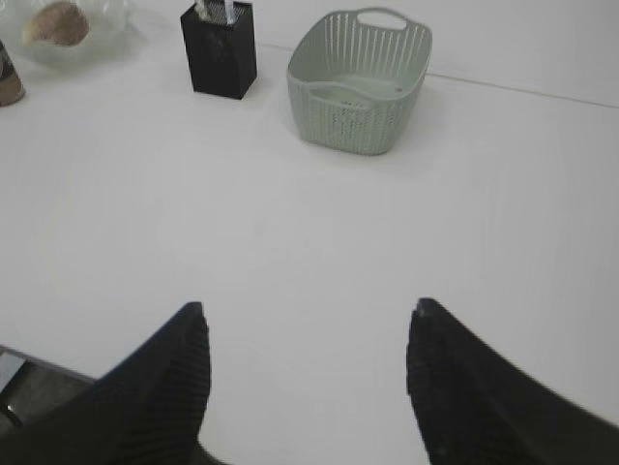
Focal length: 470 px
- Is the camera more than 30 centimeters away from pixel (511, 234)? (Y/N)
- Y
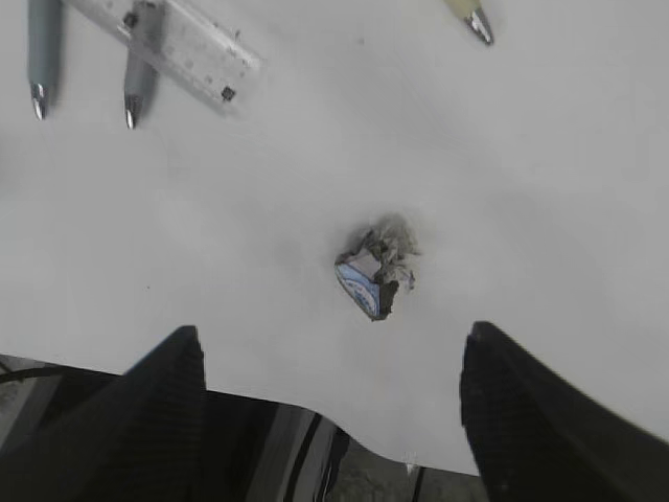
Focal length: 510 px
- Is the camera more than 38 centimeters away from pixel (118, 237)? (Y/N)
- N
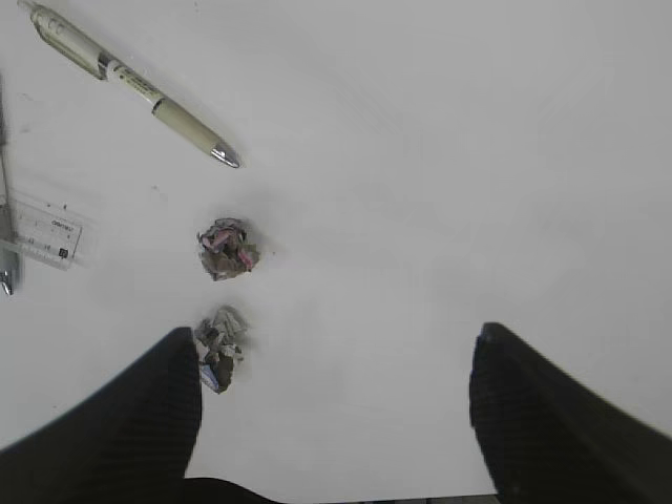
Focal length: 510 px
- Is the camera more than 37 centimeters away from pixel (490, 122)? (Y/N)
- N
